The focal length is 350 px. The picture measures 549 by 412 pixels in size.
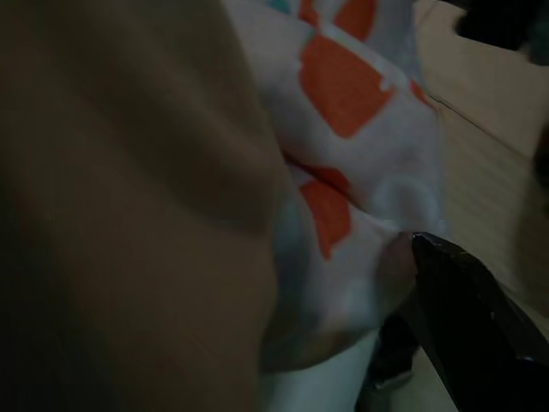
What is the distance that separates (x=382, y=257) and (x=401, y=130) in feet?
0.12

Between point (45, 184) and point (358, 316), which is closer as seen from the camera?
point (45, 184)

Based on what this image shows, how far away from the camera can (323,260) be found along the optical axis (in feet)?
0.31

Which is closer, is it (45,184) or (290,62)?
(45,184)

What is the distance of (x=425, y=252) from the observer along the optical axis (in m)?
0.10

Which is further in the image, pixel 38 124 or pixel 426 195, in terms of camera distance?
pixel 426 195

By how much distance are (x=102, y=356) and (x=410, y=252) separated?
0.09 m

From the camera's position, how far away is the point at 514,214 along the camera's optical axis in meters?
0.84

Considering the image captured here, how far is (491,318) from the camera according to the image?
0.226 feet

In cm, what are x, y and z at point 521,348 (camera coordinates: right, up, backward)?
(4.4, -2.6, -6.2)

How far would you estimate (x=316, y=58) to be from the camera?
0.08 metres

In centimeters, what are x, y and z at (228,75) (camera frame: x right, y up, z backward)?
(-0.9, 2.5, -6.6)

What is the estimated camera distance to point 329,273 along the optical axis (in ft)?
0.31

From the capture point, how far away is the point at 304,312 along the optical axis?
0.09m

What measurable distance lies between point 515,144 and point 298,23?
94.3cm

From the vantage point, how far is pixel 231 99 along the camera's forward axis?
67 millimetres

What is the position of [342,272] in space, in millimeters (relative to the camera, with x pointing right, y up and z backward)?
(18, -19, -98)

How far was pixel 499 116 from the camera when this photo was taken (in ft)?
2.76

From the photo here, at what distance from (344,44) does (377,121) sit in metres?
0.02
